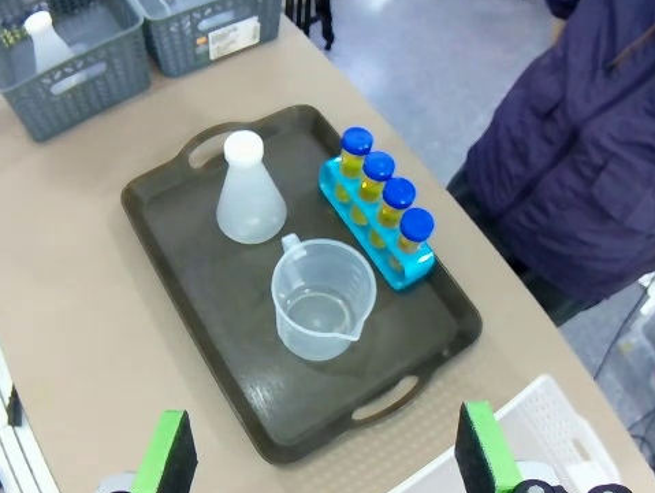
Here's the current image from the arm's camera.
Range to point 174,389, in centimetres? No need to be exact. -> 51 cm.
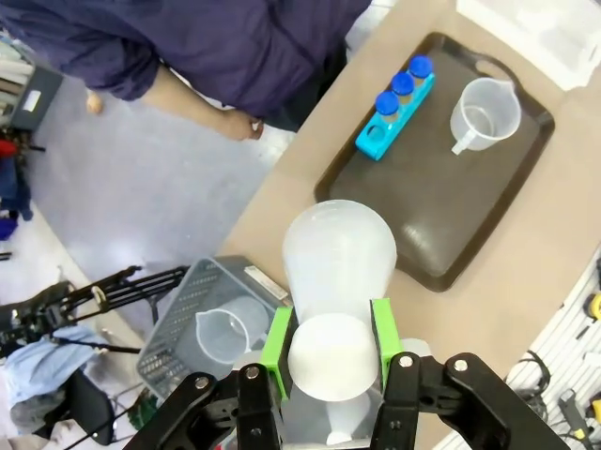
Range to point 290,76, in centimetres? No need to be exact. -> 60 cm.
